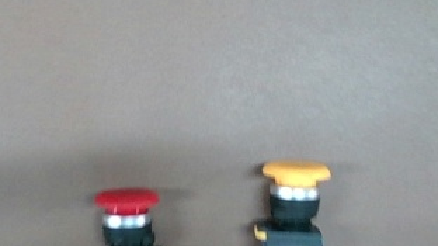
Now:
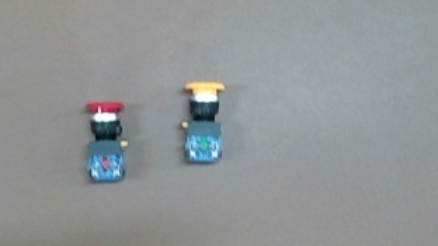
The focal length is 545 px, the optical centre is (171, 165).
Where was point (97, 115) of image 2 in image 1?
[114, 218]
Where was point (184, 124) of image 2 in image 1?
[259, 232]
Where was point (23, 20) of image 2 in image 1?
out of view
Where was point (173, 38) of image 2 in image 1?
[241, 84]
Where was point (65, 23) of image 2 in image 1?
[61, 59]
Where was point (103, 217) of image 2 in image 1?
out of view
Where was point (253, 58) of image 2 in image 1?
[376, 117]
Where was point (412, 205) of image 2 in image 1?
out of view
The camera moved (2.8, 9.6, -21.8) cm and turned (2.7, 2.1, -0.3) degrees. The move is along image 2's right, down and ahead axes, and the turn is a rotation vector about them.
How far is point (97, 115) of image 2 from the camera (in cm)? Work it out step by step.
Same point in image 1: (114, 218)
Lens distortion: small
Corrected for the turn = (114, 218) rotated by (-2.7, -2.1, 0.3) degrees = (93, 244)
Disparity in y = 244 - 115 = 129 px
Pixels from centre = 244 - 165 = 79 px
Depth = (focal length · move down - pixels from centre · move ahead) / disparity = (545 · 9.6 - 79 · (-21.8)) / 129 = (5232 - (-1722.2)) / 129 = 6954.2 / 129 = 53.9 cm
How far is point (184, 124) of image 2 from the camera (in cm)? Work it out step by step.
Same point in image 1: (259, 232)
Lens distortion: small
Corrected for the turn = (259, 232) rotated by (-2.7, -2.1, 0.3) degrees = (239, 258)
Disparity in y = 258 - 124 = 134 px
Pixels from centre = 258 - 165 = 93 px
Depth = (focal length · move down - pixels from centre · move ahead) / disparity = (545 · 9.6 - 93 · (-21.8)) / 134 = (5232 - (-2027.4)) / 134 = 7259.4 / 134 = 54.2 cm
